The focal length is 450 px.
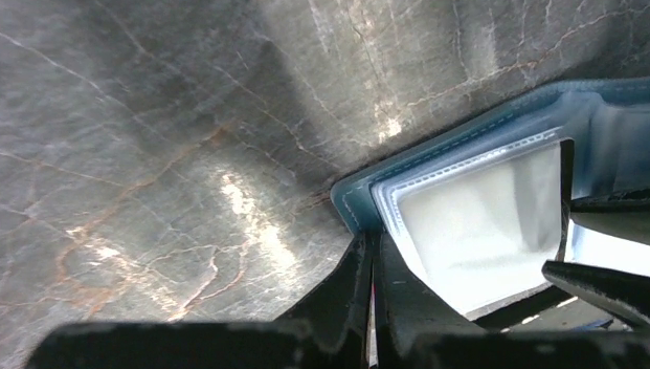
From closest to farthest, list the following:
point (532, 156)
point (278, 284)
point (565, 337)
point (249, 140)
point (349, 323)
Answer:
point (565, 337)
point (349, 323)
point (249, 140)
point (532, 156)
point (278, 284)

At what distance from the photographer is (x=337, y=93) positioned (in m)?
0.110

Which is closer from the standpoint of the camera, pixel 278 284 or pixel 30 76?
pixel 30 76

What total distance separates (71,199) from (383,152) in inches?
3.05

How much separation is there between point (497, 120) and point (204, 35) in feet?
0.269

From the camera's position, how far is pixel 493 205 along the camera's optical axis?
0.150m

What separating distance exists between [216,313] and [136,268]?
0.038 meters

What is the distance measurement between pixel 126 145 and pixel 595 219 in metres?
0.136

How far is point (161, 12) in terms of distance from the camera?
87 mm

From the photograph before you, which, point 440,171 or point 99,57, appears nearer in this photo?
point 99,57

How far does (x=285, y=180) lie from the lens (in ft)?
0.411

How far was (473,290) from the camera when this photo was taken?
0.185 meters

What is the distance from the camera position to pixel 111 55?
3.56 inches

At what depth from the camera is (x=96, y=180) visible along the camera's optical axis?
110mm

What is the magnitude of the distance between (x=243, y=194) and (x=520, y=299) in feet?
0.605

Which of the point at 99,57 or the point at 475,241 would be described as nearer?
the point at 99,57

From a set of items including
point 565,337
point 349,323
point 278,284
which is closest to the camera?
point 565,337

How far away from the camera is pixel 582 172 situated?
14.1cm

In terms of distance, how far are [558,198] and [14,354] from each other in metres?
0.179

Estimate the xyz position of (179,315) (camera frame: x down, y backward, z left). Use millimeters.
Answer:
(43, -155, 47)

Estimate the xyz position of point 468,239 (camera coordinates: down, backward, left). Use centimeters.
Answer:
(2.0, -16.0, -5.2)

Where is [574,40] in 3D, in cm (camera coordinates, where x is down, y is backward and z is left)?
(-4.0, -11.7, -6.9)

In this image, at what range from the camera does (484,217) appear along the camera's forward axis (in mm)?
153
